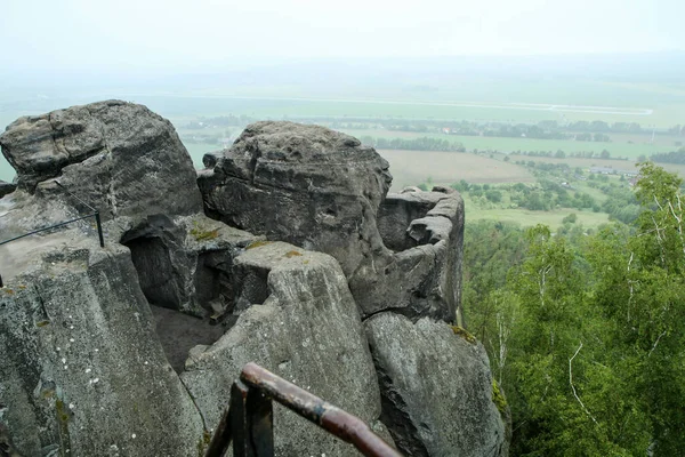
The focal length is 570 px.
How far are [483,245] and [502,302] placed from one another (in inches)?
1028

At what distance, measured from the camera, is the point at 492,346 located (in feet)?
65.6

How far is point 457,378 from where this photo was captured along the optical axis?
9812mm

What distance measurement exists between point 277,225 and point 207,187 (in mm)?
1857

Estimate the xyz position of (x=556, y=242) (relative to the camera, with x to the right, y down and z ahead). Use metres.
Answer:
(5.56, 0.37, 14.84)

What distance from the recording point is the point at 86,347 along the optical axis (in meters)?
6.81

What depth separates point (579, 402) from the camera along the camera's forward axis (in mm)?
12594

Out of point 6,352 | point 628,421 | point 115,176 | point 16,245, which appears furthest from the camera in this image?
point 628,421

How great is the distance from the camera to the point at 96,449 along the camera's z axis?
6.60 metres

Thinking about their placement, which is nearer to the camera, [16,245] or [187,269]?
[16,245]

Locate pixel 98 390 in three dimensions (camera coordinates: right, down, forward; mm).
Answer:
(-2874, 1905, 6738)

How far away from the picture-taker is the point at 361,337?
29.9 feet

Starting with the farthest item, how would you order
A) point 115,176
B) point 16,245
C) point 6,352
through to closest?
point 115,176
point 16,245
point 6,352

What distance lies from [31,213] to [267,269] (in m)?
3.58

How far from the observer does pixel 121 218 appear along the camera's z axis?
9047 millimetres

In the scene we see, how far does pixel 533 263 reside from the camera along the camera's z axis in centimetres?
1463

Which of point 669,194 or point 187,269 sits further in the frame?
point 669,194

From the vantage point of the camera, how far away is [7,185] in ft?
34.8

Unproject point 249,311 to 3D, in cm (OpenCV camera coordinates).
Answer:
(-131, 117, 805)

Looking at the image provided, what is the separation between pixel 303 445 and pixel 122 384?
2498 mm

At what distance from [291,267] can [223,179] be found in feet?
9.42

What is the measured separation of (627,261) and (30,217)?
12240mm

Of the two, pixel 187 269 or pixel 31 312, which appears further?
pixel 187 269
